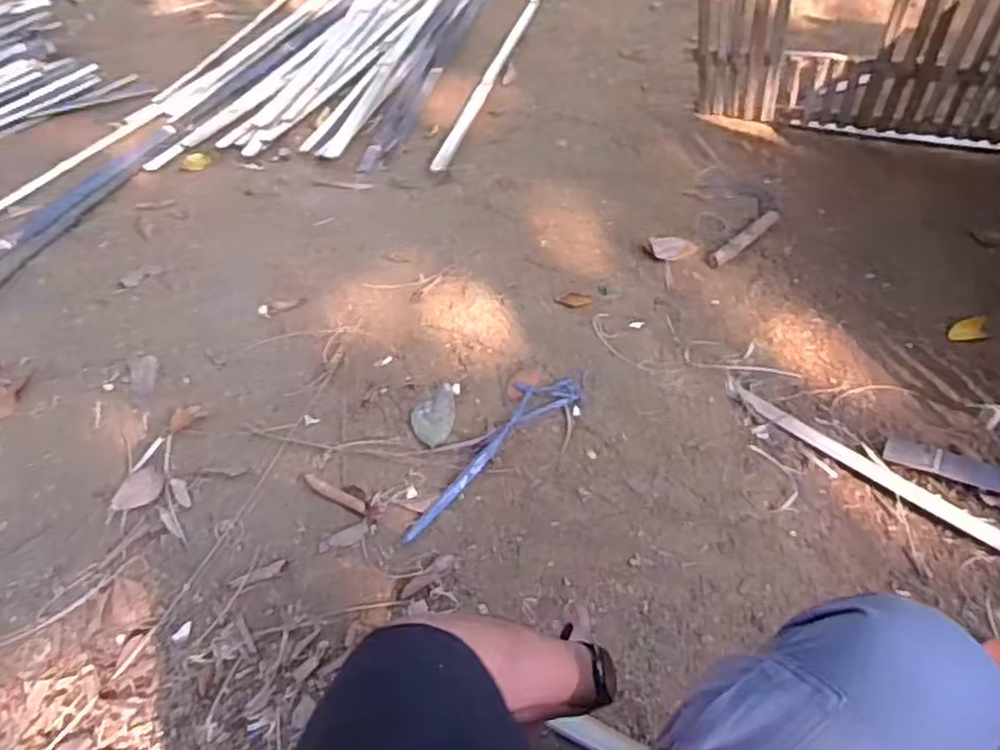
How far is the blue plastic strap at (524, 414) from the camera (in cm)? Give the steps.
Opposite edges: (401, 538), (582, 391)
Actual size: about 38.0 cm
Size in pixels = sqrt((582 - 401)^2 + (538 - 391)^2) = 233 px
Focal length: about 710 px
Depth = focal length * actual size / size in pixels = 710 * 38.0 / 233 = 115.8 cm
